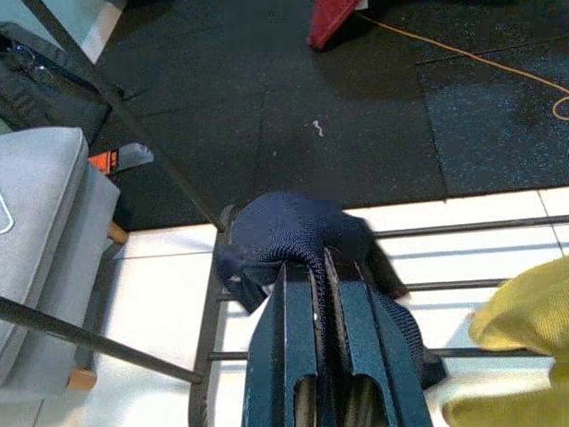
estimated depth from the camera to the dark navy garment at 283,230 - 12 centimetres
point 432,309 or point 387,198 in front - point 432,309
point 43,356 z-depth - 66 centimetres
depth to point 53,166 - 72 centimetres
